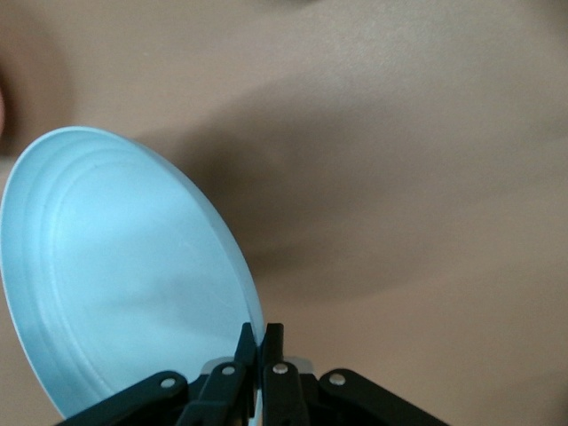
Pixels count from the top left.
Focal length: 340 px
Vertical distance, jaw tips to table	15.2 centimetres
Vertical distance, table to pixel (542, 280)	0.0 centimetres
